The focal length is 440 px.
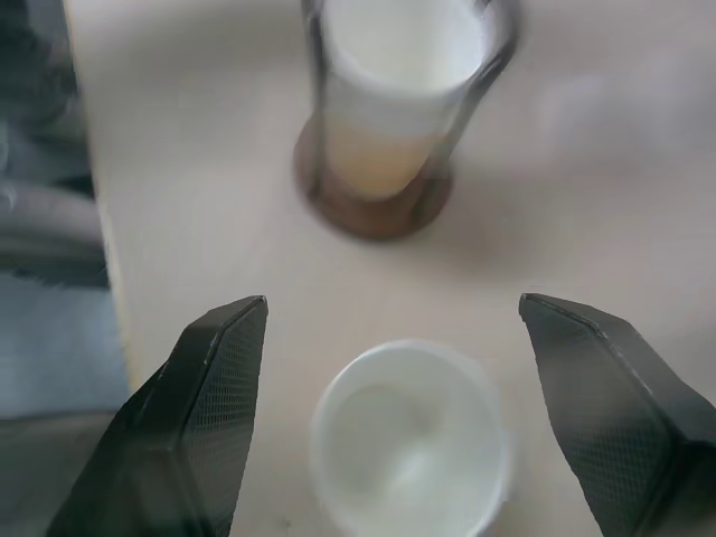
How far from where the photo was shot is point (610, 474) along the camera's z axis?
0.070 meters

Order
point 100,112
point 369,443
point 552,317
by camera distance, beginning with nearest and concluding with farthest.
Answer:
point 552,317
point 369,443
point 100,112

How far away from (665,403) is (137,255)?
0.864 ft

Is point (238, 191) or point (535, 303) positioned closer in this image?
point (535, 303)

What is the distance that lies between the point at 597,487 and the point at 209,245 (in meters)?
0.235

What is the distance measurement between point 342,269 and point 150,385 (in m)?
0.203

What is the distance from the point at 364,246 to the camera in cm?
27.1

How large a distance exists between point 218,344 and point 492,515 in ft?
0.467

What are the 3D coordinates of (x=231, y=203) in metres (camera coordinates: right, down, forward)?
(-0.075, -0.041, 0.273)

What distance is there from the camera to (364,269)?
267mm

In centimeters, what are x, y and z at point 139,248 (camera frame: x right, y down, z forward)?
(-12.7, -1.2, 26.1)

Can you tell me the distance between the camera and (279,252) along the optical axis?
0.266m

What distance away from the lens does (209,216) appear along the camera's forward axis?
0.885 feet

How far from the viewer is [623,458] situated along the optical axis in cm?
6.7

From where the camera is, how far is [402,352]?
18.5 centimetres

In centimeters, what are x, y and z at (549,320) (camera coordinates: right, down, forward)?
(4.1, 1.1, 9.1)

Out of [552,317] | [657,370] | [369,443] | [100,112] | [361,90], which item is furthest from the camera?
[100,112]

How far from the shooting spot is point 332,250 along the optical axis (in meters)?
0.270

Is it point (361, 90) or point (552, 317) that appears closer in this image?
point (552, 317)

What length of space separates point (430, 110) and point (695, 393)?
5.55 inches

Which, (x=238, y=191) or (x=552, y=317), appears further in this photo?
(x=238, y=191)

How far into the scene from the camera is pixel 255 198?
276mm
